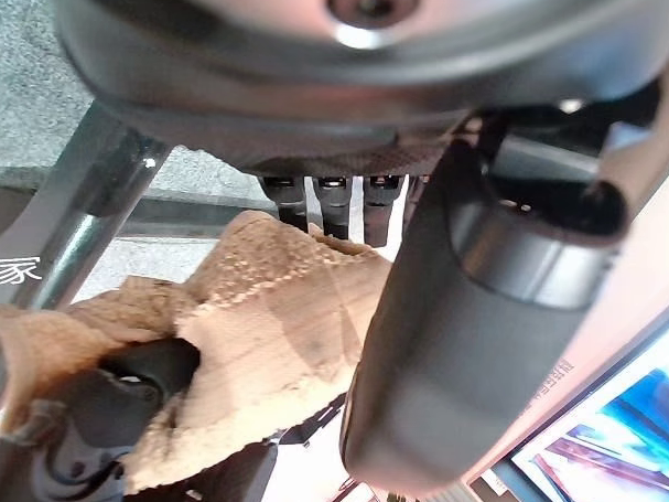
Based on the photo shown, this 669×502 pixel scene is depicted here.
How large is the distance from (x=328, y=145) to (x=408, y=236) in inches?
0.93

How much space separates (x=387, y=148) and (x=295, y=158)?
2.4cm

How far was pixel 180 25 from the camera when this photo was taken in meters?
0.045

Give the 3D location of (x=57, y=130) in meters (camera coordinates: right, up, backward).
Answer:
(-0.371, 0.161, -0.464)

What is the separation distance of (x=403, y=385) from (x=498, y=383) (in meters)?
0.018

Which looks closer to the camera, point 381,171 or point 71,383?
point 381,171

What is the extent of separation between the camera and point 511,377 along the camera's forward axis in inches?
2.29

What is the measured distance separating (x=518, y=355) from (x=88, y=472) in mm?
135

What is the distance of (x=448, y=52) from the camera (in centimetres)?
4.5

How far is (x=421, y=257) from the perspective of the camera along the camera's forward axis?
2.44 inches

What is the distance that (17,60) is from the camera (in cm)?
41.5

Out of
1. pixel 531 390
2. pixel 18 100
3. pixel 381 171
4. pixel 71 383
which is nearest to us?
pixel 531 390

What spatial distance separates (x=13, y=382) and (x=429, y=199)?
13.7 centimetres

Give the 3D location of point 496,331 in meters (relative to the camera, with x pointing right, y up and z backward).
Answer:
(0.027, -0.014, -0.055)

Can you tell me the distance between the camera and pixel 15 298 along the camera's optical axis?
0.252 metres

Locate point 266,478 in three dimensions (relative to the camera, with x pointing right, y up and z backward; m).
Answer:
(-0.035, -0.117, -0.168)

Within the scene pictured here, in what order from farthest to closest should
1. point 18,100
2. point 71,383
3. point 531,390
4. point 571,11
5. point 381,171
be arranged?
point 18,100 > point 71,383 > point 381,171 > point 531,390 > point 571,11

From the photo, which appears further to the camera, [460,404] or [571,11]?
[460,404]

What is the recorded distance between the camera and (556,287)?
4.9 centimetres

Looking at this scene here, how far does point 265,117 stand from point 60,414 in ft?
0.373

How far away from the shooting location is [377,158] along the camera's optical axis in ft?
0.232

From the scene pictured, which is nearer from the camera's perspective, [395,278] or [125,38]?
[125,38]

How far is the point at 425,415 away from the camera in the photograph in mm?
69
